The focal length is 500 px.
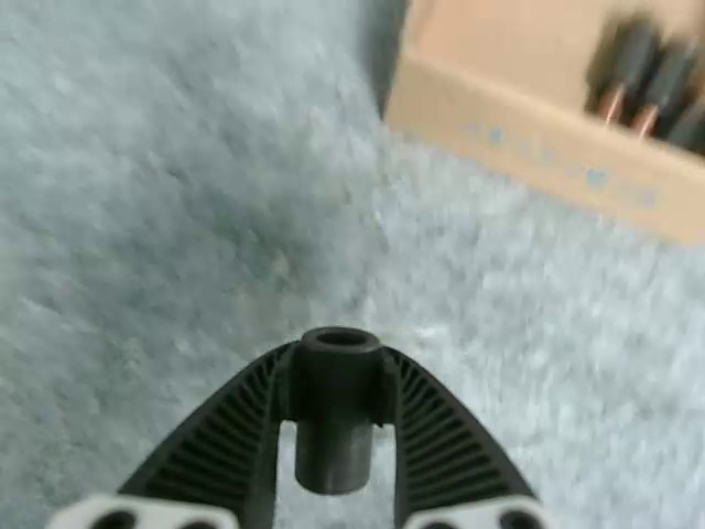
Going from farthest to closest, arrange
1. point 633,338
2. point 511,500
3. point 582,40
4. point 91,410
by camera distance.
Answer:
1. point 582,40
2. point 633,338
3. point 91,410
4. point 511,500

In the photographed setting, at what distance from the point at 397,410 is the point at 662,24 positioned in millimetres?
263

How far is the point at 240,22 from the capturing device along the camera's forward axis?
227mm

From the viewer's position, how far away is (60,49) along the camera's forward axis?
0.21m

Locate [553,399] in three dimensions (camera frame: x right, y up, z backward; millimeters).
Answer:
(76, -55, -204)

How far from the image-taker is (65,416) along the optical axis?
0.18m

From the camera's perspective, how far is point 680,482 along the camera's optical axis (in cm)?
20.3

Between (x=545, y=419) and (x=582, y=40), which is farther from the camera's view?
(x=582, y=40)

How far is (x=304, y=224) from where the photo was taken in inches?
8.24

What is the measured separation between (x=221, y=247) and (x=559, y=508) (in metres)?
0.17

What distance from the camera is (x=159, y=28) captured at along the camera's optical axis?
0.725 feet

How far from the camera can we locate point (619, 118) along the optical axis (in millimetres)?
234

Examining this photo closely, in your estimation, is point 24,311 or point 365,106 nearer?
point 24,311

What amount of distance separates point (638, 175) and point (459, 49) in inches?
4.00

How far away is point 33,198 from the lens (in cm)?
19.9

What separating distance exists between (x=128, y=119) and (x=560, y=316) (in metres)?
0.20

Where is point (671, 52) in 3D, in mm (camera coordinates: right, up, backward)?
(143, 100, -234)

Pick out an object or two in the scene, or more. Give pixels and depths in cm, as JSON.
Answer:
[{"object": "black sleeve", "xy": [336, 412], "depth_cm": 11.7}]
